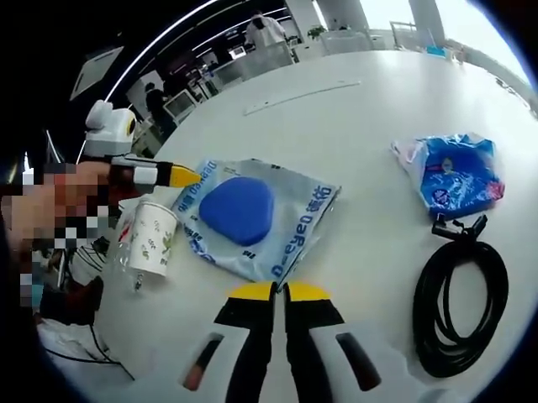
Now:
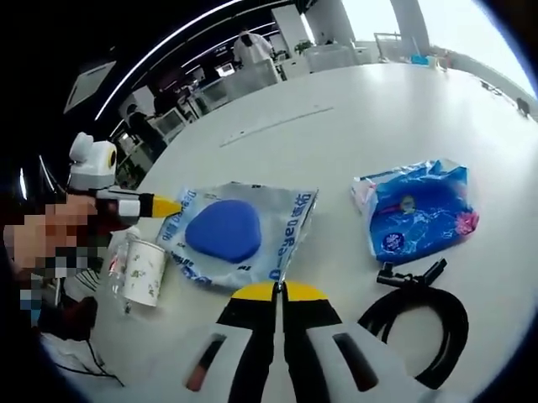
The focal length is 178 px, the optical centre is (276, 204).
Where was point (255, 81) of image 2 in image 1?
[267, 62]
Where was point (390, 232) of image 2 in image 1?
[437, 188]
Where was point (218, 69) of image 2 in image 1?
[230, 51]
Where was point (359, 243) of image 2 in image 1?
[408, 198]
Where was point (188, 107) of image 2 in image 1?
[199, 89]
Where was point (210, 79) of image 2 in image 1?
[221, 62]
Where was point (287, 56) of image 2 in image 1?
[300, 41]
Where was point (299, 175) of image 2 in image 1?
[338, 137]
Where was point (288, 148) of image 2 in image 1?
[321, 114]
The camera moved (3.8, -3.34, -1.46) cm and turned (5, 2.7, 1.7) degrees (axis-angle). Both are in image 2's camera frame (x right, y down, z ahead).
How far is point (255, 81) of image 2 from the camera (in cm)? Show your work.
Match in image 1: (267, 62)
Lens distortion: too large to triangulate
Estimated depth: about 114.2 cm
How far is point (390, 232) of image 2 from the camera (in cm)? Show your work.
Match in image 1: (437, 188)
Lens distortion: too large to triangulate
Estimated depth: about 13.2 cm
